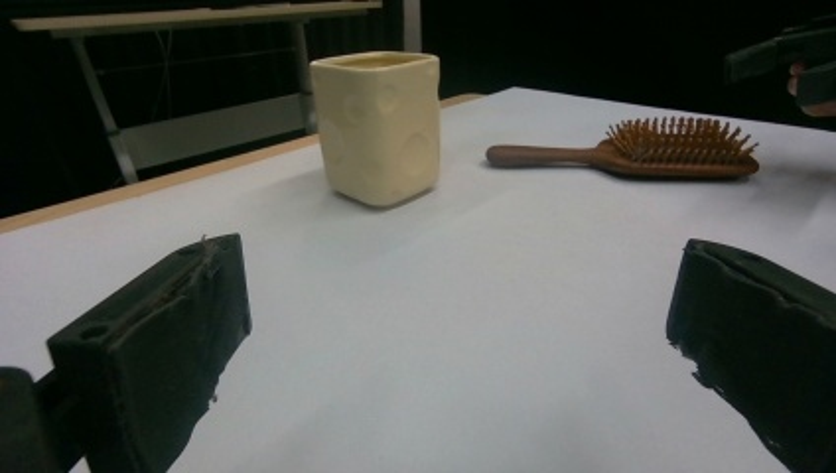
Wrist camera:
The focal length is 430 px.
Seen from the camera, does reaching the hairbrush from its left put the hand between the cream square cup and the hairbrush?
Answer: Yes
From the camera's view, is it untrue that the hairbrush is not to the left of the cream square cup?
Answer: No
